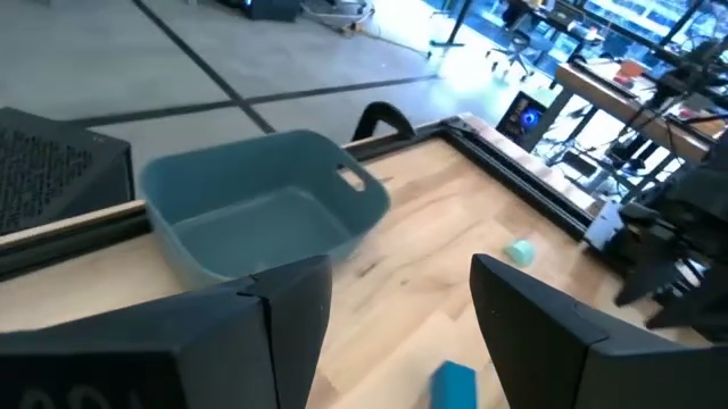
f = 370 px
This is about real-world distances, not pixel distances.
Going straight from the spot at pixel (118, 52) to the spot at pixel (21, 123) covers 164 cm.
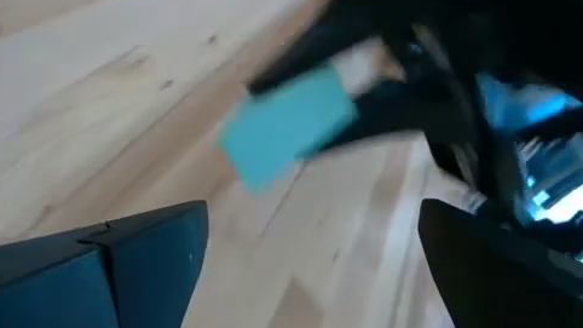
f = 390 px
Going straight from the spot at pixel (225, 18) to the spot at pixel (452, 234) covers 35 cm.
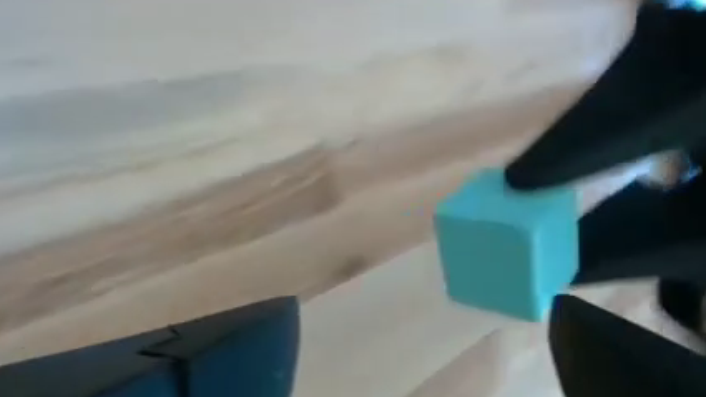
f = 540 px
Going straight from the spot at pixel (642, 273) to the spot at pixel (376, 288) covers 19 cm.
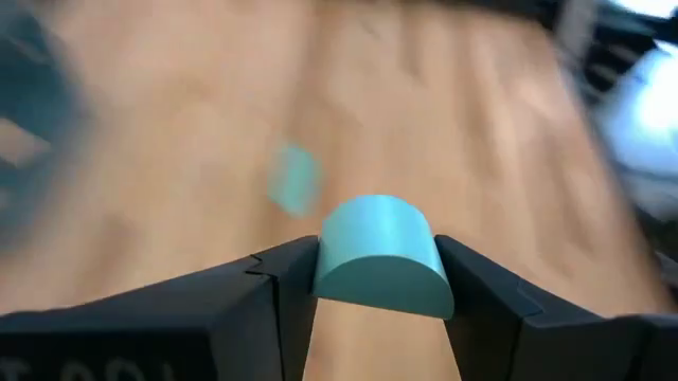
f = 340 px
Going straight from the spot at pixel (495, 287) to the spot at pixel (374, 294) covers 3 cm.
